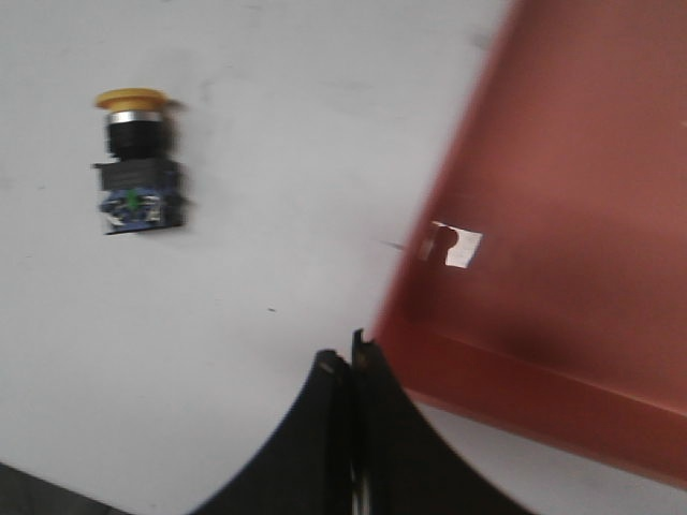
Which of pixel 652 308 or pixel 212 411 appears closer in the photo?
pixel 652 308

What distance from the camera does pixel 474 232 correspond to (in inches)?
11.56

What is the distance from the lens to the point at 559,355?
11.45 inches

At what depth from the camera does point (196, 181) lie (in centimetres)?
31.7

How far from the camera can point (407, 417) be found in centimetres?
8.4

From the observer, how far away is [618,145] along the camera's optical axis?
11.18 inches

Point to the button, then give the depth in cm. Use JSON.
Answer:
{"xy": [133, 170], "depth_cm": 28.8}

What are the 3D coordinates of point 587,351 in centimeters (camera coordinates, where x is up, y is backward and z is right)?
(-5.8, -28.9, 13.4)

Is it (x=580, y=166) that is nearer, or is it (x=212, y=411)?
(x=580, y=166)

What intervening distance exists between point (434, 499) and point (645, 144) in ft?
0.914

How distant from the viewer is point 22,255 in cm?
33.2

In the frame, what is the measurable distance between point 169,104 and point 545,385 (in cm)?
26.1

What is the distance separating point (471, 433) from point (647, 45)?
230 millimetres

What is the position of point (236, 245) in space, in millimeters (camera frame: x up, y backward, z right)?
(0, -315, -62)

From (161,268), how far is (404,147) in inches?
6.38

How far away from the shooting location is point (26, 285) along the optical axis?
1.091 ft

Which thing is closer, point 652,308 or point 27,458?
point 652,308

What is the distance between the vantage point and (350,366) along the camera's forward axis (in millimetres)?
105
